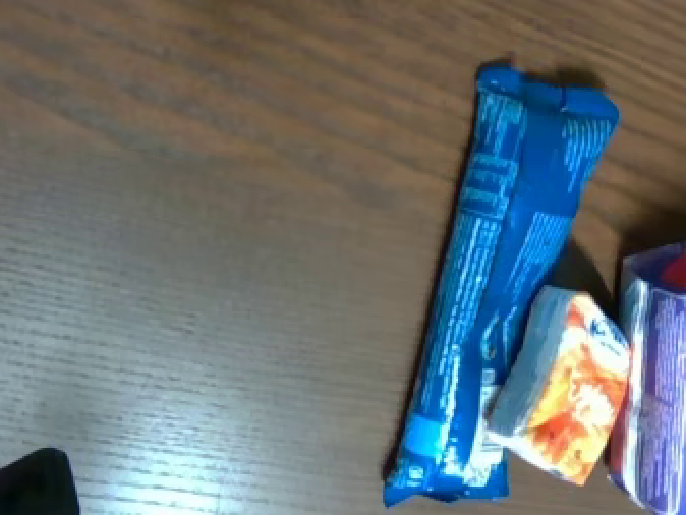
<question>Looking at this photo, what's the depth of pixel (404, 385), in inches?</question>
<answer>12.0 inches.</answer>
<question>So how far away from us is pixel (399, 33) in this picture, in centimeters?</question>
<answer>Estimated at 26.6 centimeters.</answer>
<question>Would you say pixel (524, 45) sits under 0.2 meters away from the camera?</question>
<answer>nope</answer>
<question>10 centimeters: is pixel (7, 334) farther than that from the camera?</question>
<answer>yep</answer>
